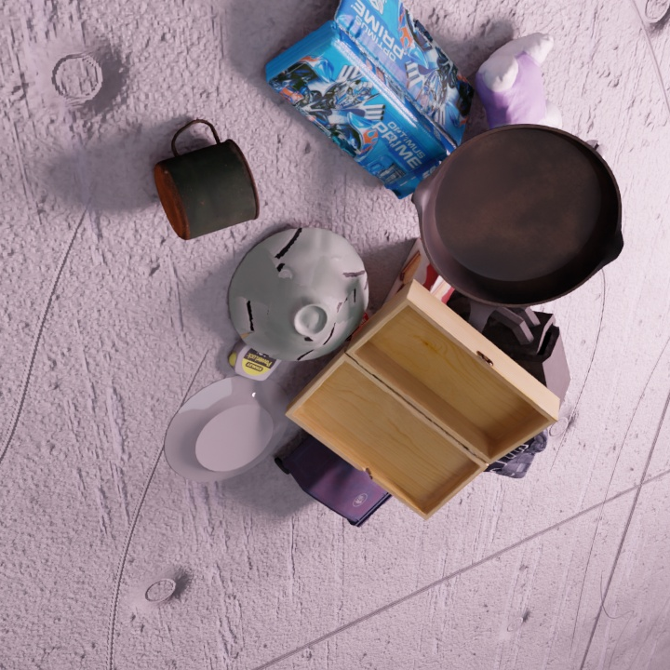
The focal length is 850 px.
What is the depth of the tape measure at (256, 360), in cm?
105.6
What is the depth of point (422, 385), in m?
1.046
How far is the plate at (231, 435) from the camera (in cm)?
110.7
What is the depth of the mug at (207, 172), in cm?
85.6
